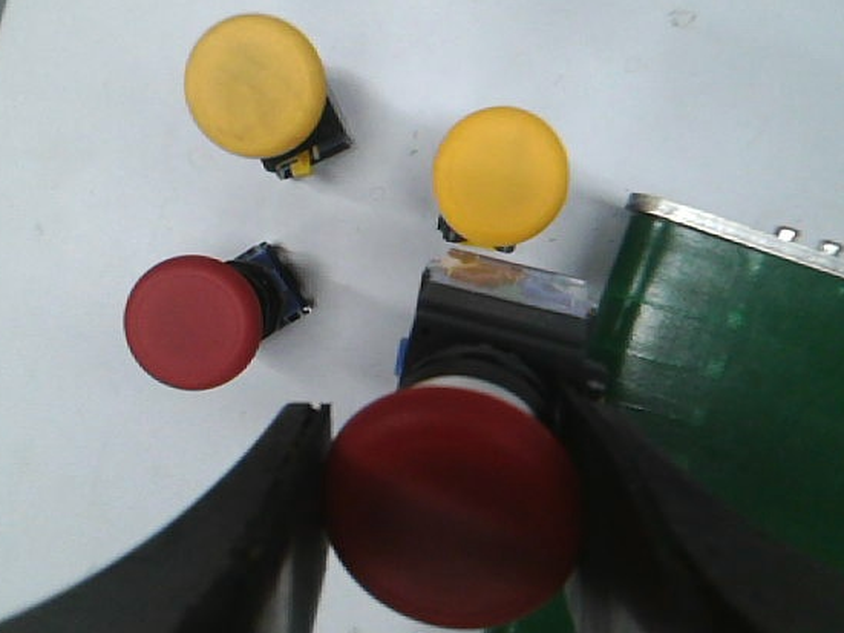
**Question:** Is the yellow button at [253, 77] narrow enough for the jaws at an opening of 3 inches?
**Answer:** yes

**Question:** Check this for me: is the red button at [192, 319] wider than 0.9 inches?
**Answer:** yes

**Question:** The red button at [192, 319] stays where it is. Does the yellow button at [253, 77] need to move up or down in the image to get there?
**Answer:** down

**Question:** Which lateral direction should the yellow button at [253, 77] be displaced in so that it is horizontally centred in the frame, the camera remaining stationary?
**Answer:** right

